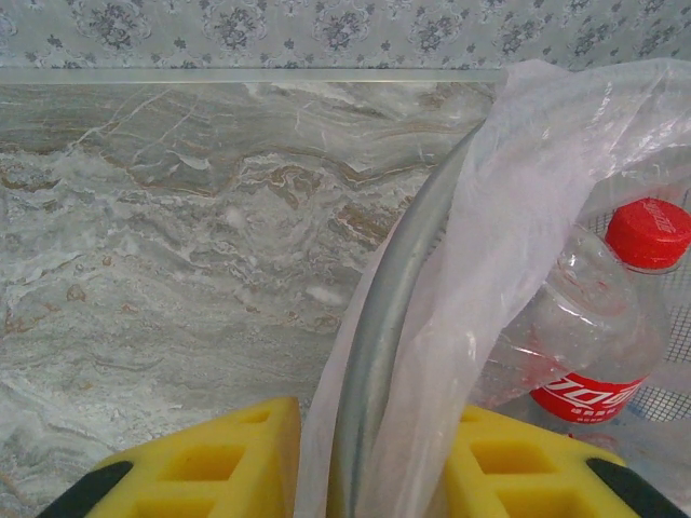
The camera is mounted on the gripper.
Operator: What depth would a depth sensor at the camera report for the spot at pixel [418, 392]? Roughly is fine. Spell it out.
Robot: Three inches.
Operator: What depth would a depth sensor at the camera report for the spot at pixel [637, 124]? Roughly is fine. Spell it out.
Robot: Five inches.
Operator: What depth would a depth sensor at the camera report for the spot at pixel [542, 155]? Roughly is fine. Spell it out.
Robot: Four inches.
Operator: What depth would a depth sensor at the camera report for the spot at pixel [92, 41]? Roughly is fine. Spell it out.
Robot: Seventeen inches.
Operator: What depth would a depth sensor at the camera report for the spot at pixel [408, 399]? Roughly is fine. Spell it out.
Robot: Three inches.
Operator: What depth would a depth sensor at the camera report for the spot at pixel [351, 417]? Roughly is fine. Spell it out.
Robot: Three inches.
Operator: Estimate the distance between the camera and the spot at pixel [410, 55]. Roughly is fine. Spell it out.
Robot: Twenty-one inches.
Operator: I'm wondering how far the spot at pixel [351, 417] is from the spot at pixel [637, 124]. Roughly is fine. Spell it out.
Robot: Four inches.
